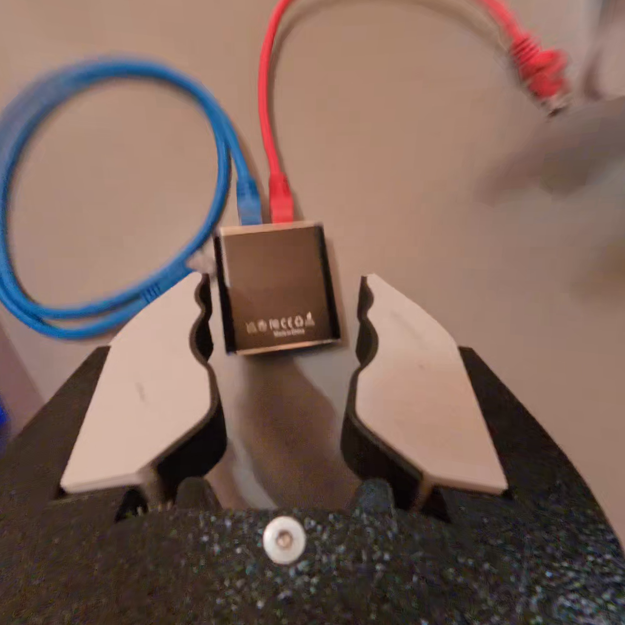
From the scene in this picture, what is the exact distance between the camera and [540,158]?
0.184m

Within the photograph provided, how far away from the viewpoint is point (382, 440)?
0.069 m

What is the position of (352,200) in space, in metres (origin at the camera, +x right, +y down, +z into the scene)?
(0.020, -0.060, 0.184)

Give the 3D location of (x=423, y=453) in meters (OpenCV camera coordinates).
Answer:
(0.020, 0.027, 0.067)

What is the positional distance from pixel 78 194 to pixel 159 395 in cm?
17.9

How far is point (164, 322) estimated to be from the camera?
0.094 metres

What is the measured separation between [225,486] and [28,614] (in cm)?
13.7

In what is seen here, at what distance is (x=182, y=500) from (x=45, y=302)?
184 mm

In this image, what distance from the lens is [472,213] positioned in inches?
7.16

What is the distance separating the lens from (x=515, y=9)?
19.5 cm

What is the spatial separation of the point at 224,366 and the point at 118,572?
0.435 ft

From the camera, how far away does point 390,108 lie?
19.0cm

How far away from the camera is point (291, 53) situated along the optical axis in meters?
0.196

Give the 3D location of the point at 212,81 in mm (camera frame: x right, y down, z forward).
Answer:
(-61, -137, 196)

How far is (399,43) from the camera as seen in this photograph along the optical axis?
195 millimetres

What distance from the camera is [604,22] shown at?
0.104 metres
